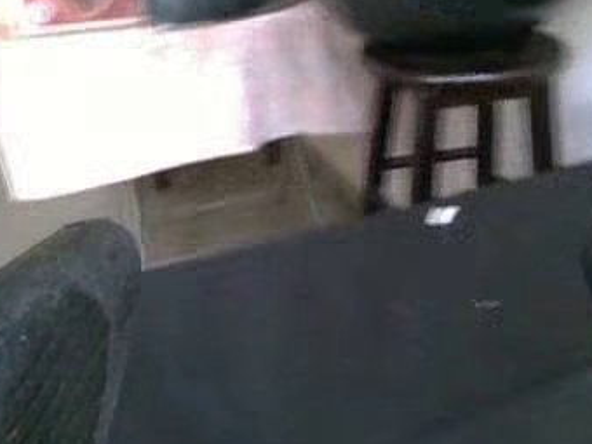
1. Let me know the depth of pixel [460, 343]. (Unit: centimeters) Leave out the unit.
32.6
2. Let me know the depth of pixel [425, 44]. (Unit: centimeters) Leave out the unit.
80.1
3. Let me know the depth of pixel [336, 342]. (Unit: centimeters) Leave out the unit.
33.3
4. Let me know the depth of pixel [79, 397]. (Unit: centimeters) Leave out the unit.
7.8
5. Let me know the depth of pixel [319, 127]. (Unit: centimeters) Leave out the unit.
107.9
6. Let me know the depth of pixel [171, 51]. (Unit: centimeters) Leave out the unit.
97.0
